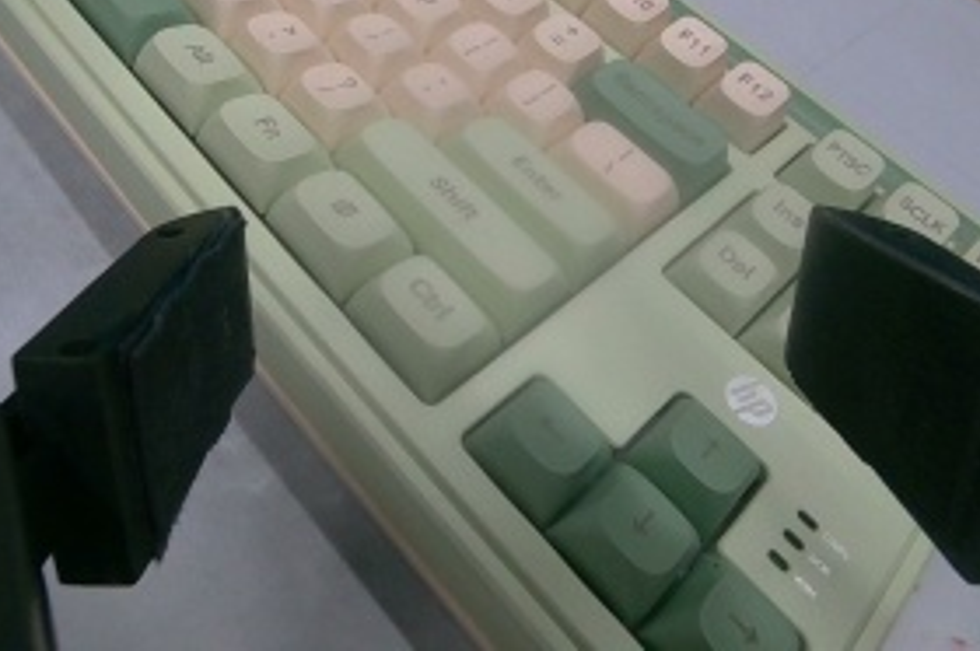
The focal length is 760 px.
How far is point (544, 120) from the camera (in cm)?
16.4
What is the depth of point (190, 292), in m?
0.078
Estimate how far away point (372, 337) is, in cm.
12.9
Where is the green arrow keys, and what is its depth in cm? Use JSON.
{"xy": [631, 484], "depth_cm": 11.7}
